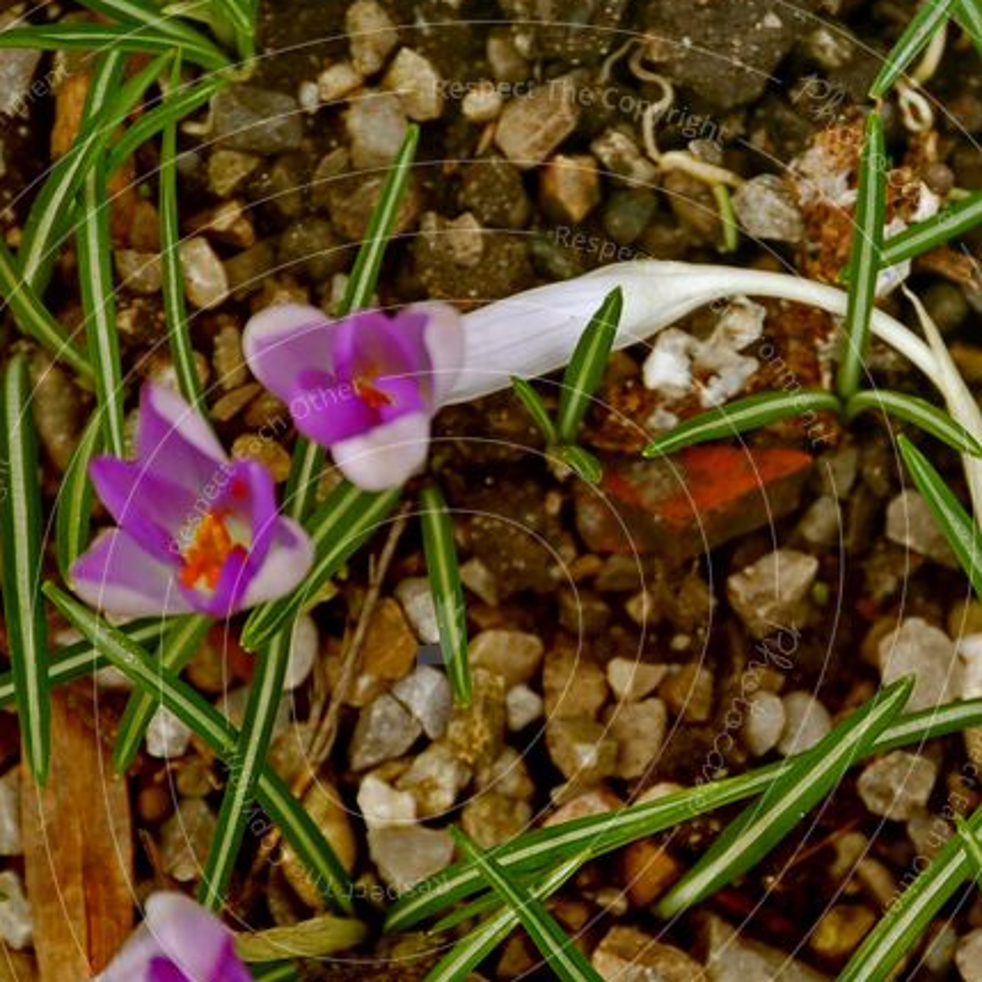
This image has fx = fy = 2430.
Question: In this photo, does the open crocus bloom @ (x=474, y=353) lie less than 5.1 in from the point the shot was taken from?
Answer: no

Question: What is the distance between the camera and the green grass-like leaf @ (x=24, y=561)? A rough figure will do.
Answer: 11 in

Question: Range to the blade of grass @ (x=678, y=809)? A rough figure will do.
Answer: 12 in

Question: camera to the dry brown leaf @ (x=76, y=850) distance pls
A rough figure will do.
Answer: 12 in

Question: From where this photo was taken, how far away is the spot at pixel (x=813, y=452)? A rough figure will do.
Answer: 12 in

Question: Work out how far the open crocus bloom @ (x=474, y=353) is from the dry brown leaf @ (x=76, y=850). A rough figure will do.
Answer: 3 in

